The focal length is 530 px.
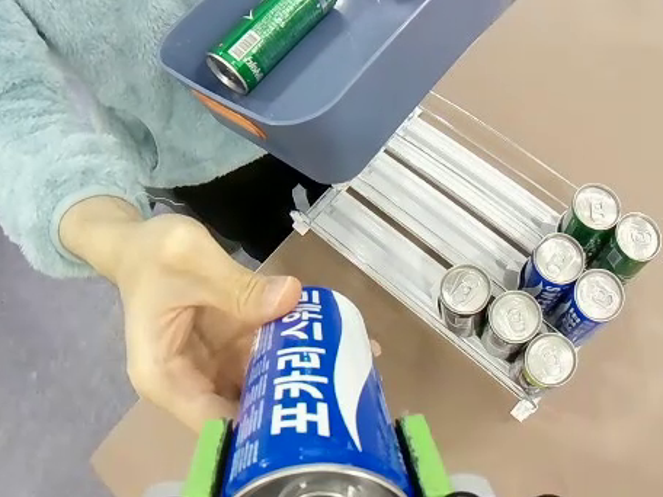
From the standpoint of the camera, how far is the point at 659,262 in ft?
1.910

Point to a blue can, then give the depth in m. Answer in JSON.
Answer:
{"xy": [308, 391], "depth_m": 0.135}

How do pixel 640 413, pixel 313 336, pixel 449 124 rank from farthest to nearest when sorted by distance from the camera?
pixel 449 124 → pixel 640 413 → pixel 313 336

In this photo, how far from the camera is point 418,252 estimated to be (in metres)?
0.645

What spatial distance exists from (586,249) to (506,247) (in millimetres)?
120

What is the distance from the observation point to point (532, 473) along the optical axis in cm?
53.0

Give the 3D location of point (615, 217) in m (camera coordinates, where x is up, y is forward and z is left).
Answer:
(0.035, 0.476, -0.287)

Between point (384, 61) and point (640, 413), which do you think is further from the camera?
point (640, 413)

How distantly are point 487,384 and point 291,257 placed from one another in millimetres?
294

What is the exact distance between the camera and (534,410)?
543 millimetres

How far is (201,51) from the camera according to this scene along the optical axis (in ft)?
1.461

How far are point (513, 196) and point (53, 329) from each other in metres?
1.685

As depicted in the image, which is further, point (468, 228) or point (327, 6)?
point (468, 228)

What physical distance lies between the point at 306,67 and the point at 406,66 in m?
0.129

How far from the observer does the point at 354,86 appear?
0.337m

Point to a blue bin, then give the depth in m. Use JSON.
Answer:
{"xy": [432, 58], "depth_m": 0.391}

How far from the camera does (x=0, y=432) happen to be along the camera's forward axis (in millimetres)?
1589

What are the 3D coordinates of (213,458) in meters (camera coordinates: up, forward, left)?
(-0.053, 0.123, 0.030)

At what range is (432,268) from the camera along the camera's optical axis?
63.4 cm
